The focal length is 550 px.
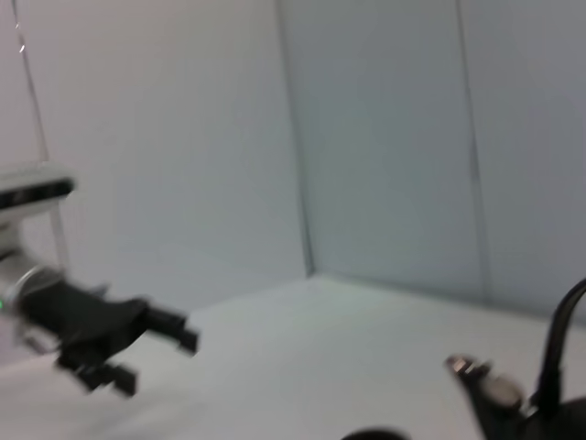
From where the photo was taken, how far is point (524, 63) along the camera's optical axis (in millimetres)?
595

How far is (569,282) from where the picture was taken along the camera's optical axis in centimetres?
60.1

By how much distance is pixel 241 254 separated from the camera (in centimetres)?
92.7

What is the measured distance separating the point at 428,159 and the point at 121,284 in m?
0.47

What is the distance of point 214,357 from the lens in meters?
0.66

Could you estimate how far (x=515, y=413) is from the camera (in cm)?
26.7

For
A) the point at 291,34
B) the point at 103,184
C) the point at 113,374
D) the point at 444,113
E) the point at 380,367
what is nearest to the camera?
the point at 113,374

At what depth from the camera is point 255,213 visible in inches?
36.86

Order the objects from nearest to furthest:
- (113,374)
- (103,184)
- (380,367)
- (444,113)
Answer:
(113,374) → (380,367) → (444,113) → (103,184)

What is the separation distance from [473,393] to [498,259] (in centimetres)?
42.3

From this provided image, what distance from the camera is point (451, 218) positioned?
2.365 feet

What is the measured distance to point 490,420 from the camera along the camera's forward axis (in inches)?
10.77

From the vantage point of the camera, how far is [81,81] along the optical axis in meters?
0.77

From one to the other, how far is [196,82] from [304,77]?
17.6 cm

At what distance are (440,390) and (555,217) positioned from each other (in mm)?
240

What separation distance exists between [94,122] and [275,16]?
350mm

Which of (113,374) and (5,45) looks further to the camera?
(5,45)

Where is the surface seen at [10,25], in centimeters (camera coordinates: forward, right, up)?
(72.2, -37.3, 25.3)

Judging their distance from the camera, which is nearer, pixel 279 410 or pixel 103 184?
pixel 279 410

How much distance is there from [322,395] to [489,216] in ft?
1.01

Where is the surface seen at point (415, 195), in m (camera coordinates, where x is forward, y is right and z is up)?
(0.766, 0.160, 0.036)

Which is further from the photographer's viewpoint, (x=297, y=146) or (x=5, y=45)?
(x=297, y=146)

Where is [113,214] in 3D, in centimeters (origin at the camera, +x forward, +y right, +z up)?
(80.8, -26.8, 0.9)
